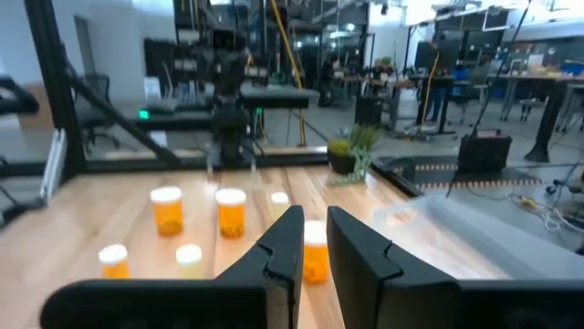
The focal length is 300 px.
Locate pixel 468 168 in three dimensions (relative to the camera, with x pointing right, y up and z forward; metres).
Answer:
(1.881, -0.013, 3.099)

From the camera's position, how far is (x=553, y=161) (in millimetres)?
3434

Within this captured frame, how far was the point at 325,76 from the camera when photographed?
5.200 m

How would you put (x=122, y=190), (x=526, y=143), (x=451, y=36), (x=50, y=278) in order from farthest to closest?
(x=451, y=36)
(x=526, y=143)
(x=122, y=190)
(x=50, y=278)

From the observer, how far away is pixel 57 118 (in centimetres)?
64.8

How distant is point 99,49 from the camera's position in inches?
177.45

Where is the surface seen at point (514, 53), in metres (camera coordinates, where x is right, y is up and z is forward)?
(3.410, 1.735, 4.453)

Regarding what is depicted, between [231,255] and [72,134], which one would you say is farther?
[72,134]

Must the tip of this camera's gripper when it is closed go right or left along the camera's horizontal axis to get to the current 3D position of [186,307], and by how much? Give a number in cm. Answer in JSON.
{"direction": "left", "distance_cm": 2.3}

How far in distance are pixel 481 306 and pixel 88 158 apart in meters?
0.877

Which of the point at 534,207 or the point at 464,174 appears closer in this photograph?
the point at 534,207

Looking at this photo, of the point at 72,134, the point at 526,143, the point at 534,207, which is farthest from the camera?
the point at 526,143

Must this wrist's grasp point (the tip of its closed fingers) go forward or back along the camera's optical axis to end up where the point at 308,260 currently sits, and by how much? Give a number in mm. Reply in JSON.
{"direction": "forward", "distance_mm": 249}

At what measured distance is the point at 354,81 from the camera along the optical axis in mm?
4859

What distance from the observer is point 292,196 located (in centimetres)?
61.6

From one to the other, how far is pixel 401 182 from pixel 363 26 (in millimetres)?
5096

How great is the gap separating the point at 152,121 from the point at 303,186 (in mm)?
682

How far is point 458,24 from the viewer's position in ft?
14.837

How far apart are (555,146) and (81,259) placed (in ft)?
16.911

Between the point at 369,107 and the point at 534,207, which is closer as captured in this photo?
the point at 534,207

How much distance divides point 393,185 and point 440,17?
4972mm

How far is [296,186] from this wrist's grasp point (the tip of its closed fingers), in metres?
0.556

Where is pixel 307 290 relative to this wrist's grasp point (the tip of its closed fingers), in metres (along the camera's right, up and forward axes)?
(0.011, -0.131, 0.251)

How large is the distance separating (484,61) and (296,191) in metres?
5.191

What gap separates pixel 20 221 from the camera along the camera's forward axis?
0.496 m

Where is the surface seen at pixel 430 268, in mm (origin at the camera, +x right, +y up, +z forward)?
(30, -21, 62)

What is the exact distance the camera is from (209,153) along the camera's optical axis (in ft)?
2.526
